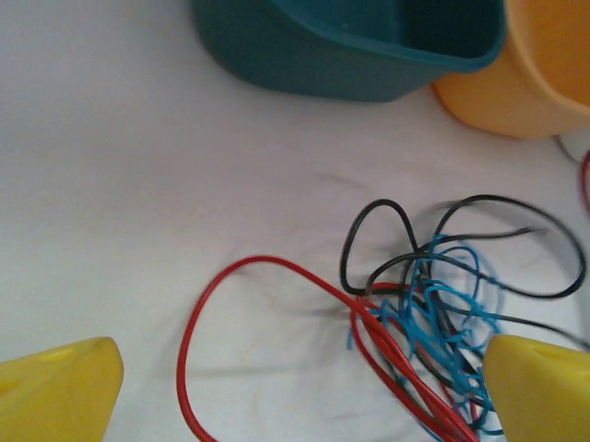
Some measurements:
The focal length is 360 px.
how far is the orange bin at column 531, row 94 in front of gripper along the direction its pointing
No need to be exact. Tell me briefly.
About 150 millimetres along the axis.
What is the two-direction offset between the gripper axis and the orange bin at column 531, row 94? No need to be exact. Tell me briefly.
133 millimetres right and 48 millimetres up, roughly.
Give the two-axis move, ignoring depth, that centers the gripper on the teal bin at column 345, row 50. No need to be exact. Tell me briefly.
17 millimetres right and 71 millimetres up, then it's aligned.
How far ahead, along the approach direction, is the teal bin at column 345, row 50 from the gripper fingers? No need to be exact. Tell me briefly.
Roughly 83 millimetres ahead of the tips.
